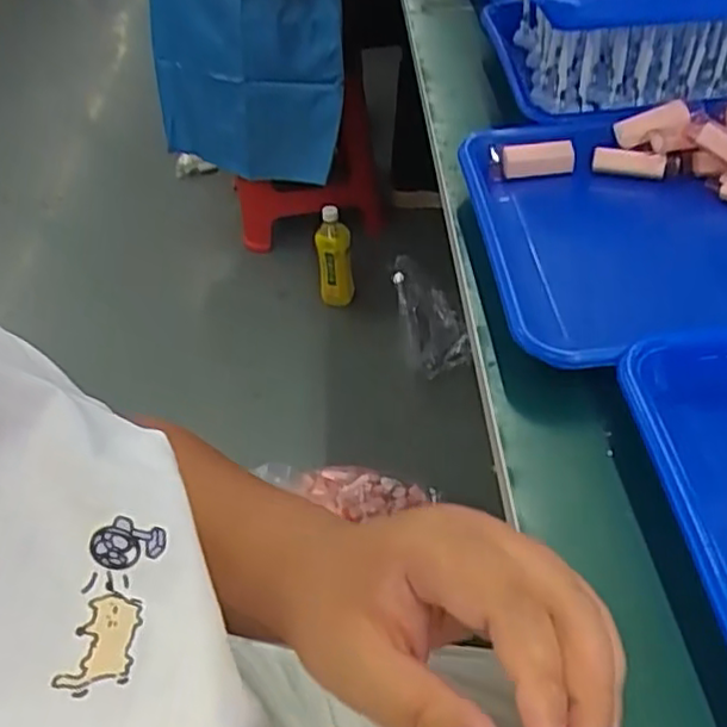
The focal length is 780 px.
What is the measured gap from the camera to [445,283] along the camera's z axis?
140.5 cm

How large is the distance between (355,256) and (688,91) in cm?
94.1

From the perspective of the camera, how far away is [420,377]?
1576 mm

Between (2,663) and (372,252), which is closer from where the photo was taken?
(2,663)

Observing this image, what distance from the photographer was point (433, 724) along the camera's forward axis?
0.812 feet

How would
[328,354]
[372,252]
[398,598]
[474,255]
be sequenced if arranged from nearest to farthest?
[398,598] < [474,255] < [372,252] < [328,354]

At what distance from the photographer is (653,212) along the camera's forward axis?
56.5 cm

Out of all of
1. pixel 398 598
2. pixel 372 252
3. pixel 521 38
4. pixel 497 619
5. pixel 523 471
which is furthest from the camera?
pixel 372 252

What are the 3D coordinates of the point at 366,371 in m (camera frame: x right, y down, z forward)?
(0.006, 0.017, 1.671)

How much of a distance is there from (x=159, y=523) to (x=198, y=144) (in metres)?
1.340

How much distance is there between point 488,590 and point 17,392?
18.4 cm

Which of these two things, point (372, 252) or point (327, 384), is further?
point (327, 384)

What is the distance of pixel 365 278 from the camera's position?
4.924 ft

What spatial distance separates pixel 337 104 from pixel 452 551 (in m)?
1.288

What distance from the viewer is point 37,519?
0.276 meters

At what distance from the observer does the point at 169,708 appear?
26.7 cm

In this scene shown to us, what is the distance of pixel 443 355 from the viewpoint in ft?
4.914

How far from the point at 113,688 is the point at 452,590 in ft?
0.389

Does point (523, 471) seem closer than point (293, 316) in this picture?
Yes

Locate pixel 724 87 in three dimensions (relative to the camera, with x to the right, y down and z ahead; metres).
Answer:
(0.282, -0.216, 0.608)

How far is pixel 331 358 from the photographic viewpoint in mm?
1723

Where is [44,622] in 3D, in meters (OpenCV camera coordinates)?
(-0.107, 0.087, 0.261)

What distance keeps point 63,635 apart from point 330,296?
1359mm
